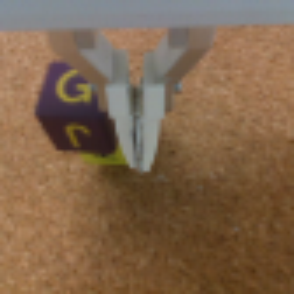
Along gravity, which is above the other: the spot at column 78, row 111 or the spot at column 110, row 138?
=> The spot at column 78, row 111.
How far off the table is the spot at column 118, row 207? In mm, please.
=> About 0 mm.
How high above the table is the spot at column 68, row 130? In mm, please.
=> About 59 mm.
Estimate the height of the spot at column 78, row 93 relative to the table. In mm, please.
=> About 71 mm.
